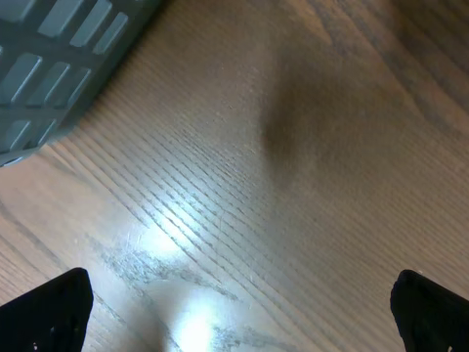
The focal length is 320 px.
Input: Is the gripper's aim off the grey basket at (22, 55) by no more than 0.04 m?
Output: No.
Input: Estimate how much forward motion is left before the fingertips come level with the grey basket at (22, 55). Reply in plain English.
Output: The grey basket at (22, 55) is 0.063 m ahead.
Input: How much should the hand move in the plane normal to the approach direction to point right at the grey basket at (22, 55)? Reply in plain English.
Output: Move 0.086 m to the left and 0.061 m up.
